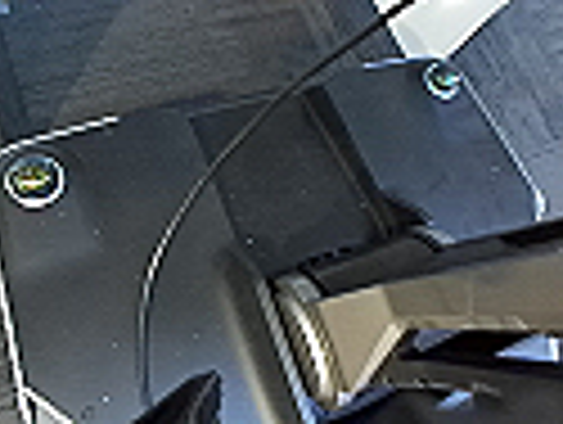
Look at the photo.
1. What is the depth value of the point at [304, 151]?
(A) 55 centimeters
(B) 26 centimeters
(A)
2. Measure the straight-line distance from the point at [15, 295] to the point at [511, 290].
(A) 18 centimeters
(B) 40 centimeters
(C) 12 centimeters
(D) 27 centimeters
(B)
3. Need depth of the point at [15, 295] from the camera.
(A) 37 centimeters
(B) 21 centimeters
(C) 65 centimeters
(D) 116 centimeters
(A)
4. Tell me how far into the scene the point at [195, 169] sits, measured from the camera.
(A) 27 centimeters
(B) 46 centimeters
(B)
